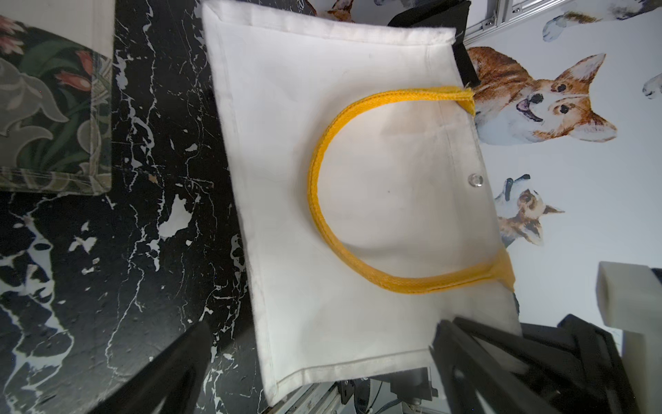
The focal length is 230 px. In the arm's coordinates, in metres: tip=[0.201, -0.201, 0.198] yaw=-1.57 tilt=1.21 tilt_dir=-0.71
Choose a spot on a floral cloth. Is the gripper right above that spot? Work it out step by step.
Floral cloth: at (56, 75)
Where the gripper would land: (124, 310)
Gap right in the image ≈ -0.078 m
Gap up in the image ≈ 0.146 m
Image right, in the arm's axes = (cos(yaw), sin(yaw)) = (cos(-1.57), sin(-1.57)) = (0.001, -1.000)
Image up, in the arm's axes = (-sin(yaw), cos(yaw)) = (1.000, 0.001)
Move = gap right × image right + gap up × image up = -0.078 × (0.001, -1.000) + 0.146 × (1.000, 0.001) = (0.146, 0.078) m
New position = tip + move = (0.201, -0.201) + (0.146, 0.078) = (0.347, -0.123) m
Length of the move = √(0.146² + 0.078²) = 0.166 m
Lined up (within 0.02 m)? 0.166 ≥ 0.02, so no
